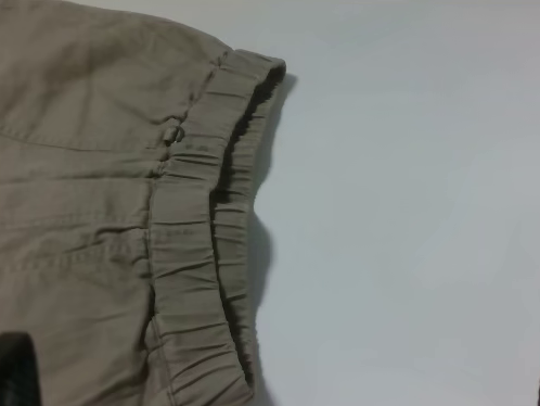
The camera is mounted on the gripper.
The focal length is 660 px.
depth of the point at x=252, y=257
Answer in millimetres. Approx. 467 millimetres
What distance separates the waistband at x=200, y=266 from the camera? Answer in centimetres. Approx. 43.2 centimetres
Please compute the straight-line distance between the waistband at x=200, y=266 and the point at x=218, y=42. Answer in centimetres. Approx. 26.6 centimetres
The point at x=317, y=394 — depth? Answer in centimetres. Approx. 40.0 centimetres
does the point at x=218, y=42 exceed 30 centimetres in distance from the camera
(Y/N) Y
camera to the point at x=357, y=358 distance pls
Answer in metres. Approx. 0.415 metres
